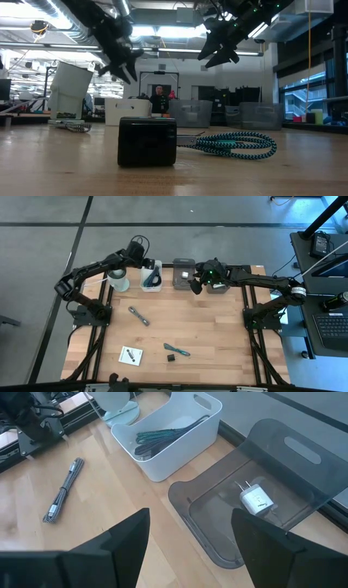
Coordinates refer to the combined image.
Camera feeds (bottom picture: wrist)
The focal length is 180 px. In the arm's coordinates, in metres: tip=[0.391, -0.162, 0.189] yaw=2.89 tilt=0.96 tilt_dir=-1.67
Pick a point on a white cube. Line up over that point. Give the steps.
White cube: at (255, 498)
Spot straight below the gripper: (206, 572)
Offset right in the image: about 0.085 m
Offset up in the image: about 0.093 m
Image right, in the arm's axes = (cos(yaw), sin(yaw)) = (cos(2.89), sin(2.89)) = (-0.969, 0.249)
Image up, in the arm's axes = (-sin(yaw), cos(yaw)) = (-0.249, -0.969)
Move = offset right * image right + offset up * image up = 0.085 * (-0.969, 0.249) + 0.093 * (-0.249, -0.969) = (-0.106, -0.069) m
New position = tip + move = (0.391, -0.162) + (-0.106, -0.069) = (0.285, -0.231) m
Distance to move = sqrt((-0.106)^2 + (-0.069)^2) = 0.126 m
Already lined up (within 0.02 m)? 0.126 >= 0.02, so no
